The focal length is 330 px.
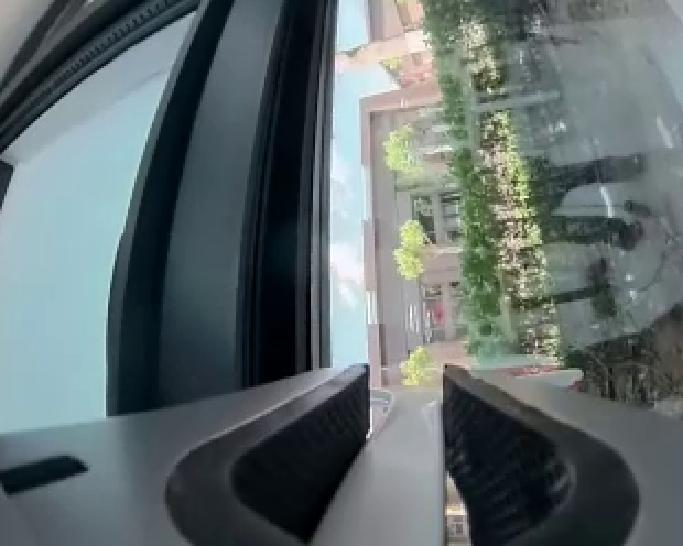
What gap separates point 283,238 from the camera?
0.221m

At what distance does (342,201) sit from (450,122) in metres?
0.123

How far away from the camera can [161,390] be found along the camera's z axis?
0.617 feet

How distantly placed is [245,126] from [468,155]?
18.5 cm

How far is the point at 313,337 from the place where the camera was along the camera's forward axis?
24.1 cm

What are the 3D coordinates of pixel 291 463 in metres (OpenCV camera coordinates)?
(-0.013, 0.048, 0.082)

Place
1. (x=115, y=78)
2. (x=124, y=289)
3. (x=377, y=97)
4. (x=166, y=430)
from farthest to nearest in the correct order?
(x=115, y=78), (x=377, y=97), (x=124, y=289), (x=166, y=430)

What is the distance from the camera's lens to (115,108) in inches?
15.54

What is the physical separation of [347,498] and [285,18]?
305mm

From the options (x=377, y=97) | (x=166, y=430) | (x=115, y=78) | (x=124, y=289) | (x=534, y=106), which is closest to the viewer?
(x=166, y=430)

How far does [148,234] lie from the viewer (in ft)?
0.668

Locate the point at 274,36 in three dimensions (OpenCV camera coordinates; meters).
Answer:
(-0.058, -0.174, 0.213)

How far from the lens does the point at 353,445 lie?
0.369ft

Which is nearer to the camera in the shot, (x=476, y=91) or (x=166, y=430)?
(x=166, y=430)

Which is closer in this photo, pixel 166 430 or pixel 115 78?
pixel 166 430

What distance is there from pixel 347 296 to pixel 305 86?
7.16 inches

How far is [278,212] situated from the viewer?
0.220m

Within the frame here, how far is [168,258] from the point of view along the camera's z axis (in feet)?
0.669

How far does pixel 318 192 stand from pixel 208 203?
0.310ft

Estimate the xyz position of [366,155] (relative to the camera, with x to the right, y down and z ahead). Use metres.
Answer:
(0.021, -0.107, 0.291)

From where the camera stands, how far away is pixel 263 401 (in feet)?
0.287

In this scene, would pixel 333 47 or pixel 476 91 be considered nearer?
pixel 476 91

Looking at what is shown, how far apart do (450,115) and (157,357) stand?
292 millimetres
